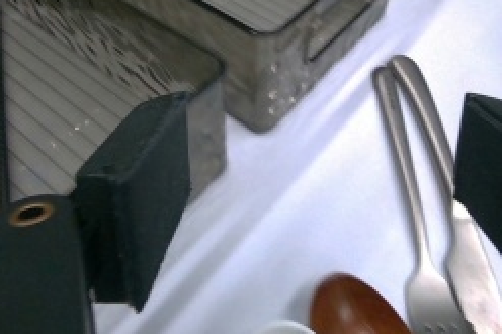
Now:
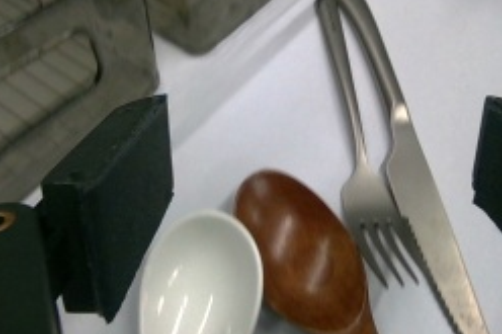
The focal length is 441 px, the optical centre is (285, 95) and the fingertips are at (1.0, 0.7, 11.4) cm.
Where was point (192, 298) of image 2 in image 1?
out of view
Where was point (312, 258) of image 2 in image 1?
out of view
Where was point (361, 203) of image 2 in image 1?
[425, 305]
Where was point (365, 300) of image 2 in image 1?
out of view
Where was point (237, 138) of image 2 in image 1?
[303, 227]
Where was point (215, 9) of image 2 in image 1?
[281, 89]
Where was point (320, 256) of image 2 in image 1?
out of view
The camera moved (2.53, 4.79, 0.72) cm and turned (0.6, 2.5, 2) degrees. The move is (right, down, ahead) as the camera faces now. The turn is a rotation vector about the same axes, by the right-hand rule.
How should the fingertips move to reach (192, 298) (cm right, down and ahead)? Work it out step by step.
Match in image 1: out of view, so can't triangulate
Depth by eye ≈ 16.4 cm
Right of the camera = (x - centre x) × depth / focal length = (192 - 285) × 16.4 / 441 = -3.5 cm
Down from the camera = (y - centre y) × depth / focal length = (298 - 95) × 16.4 / 441 = 7.5 cm
Offset = (right, down, depth) - fingertips = (-3.5, 7.5, 16.4) - (1.0, 0.7, 11.4) = (-4.5, 6.8, 5.0) cm
Is that point where the fingertips would close? no
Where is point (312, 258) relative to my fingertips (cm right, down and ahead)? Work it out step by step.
Match in image 1: out of view, so can't triangulate
Depth by eye ≈ 16.5 cm
Right of the camera = (x - centre x) × depth / focal length = (312 - 285) × 16.5 / 441 = 1.0 cm
Down from the camera = (y - centre y) × depth / focal length = (258 - 95) × 16.5 / 441 = 6.1 cm
Offset = (right, down, depth) - fingertips = (1.0, 6.1, 16.5) - (1.0, 0.7, 11.4) = (0.0, 5.4, 5.1) cm
Is that point where the fingertips would close? no
